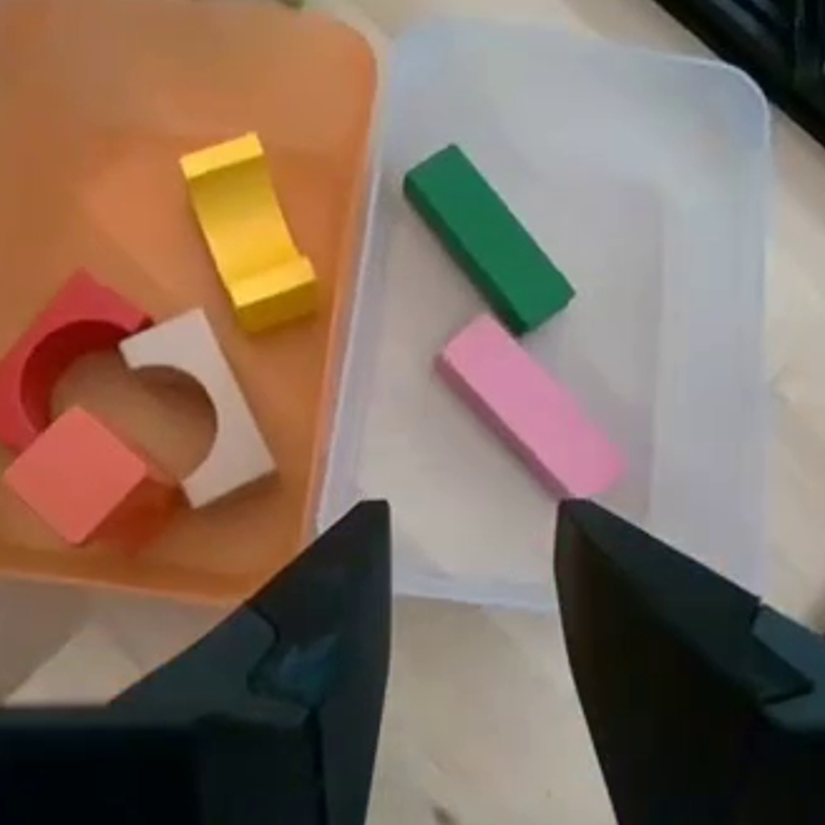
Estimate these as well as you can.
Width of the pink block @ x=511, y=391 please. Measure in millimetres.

approximately 28 millimetres

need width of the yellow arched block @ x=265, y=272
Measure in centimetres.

approximately 3.1 centimetres

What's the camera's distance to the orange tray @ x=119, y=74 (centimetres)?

approximately 29.9 centimetres

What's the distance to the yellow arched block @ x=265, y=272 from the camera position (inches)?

approximately 11.2 inches

